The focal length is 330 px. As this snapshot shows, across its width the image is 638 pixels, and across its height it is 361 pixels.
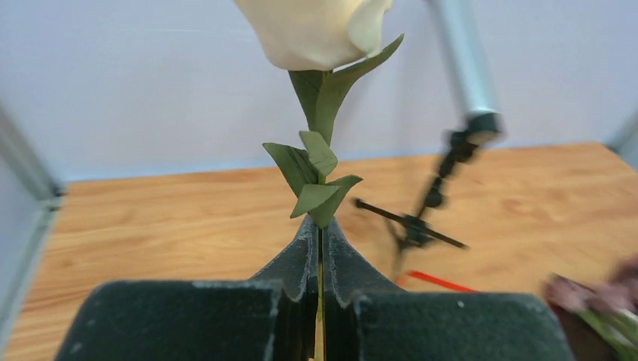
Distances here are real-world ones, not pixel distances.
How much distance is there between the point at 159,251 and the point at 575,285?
57.9 cm

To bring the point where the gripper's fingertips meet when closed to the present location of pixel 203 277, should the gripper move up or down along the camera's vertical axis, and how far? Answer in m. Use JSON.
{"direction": "down", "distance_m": 0.107}

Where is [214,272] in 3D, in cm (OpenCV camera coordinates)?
(-14.9, 12.0, 43.6)

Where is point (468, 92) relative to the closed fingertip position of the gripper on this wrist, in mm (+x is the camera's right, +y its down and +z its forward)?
(138, -104, 159)

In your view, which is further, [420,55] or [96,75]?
[420,55]

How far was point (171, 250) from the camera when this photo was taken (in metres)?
0.452

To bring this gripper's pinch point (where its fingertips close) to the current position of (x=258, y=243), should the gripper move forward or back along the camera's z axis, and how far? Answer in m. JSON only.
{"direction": "forward", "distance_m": 0.326}

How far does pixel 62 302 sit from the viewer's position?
388 mm

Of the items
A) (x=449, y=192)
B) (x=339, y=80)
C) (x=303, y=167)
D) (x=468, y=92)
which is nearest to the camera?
(x=339, y=80)

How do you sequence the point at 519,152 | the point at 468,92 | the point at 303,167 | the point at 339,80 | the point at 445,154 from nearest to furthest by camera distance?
the point at 339,80
the point at 303,167
the point at 468,92
the point at 445,154
the point at 519,152

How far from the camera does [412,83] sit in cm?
54.1

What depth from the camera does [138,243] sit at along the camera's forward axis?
1.488 feet

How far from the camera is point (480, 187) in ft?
2.006

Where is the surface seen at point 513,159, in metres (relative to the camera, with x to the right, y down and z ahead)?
(0.399, -0.050, 0.683)

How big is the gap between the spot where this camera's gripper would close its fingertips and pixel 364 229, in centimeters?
37.5

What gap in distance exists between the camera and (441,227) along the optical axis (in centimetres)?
53.4

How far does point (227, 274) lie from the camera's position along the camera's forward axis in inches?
17.21

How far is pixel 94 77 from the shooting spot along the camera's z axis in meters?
0.420

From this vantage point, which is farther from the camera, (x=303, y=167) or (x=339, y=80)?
(x=303, y=167)

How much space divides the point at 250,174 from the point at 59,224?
0.927ft

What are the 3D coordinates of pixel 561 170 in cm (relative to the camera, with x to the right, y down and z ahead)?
(49.8, -2.8, 67.7)

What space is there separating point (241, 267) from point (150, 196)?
198mm

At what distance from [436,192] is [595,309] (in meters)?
0.285

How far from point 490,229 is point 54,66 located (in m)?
0.669

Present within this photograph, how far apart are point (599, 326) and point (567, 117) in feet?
1.501

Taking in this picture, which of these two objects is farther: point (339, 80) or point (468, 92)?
point (468, 92)

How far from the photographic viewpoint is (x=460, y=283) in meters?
0.466
